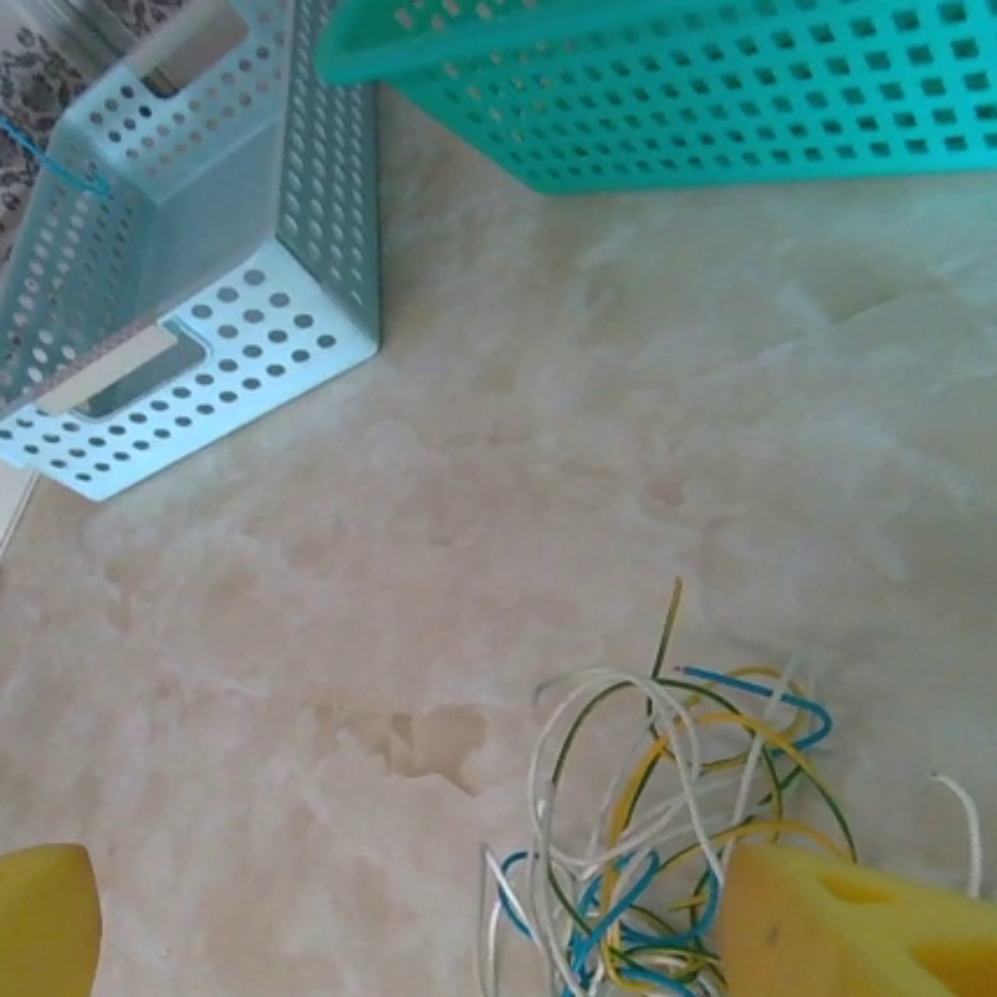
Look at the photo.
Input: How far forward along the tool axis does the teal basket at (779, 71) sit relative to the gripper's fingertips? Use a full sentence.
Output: In the gripper's forward direction, the gap from the tips to the teal basket at (779, 71) measures 222 mm.
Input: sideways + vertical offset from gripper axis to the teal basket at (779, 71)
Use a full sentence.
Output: To line the gripper up with the teal basket at (779, 71), it should move 106 mm right and 82 mm up.
